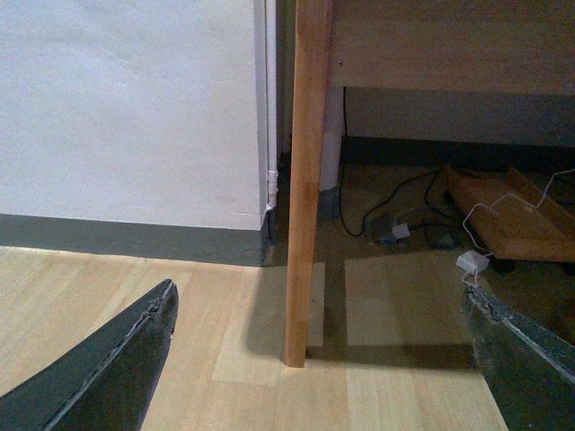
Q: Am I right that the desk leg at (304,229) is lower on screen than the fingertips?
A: No.
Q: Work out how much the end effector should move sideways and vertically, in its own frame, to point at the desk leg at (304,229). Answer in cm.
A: 1.5 centimetres right / 19.1 centimetres down.
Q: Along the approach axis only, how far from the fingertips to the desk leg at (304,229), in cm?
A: 34.9 centimetres forward.
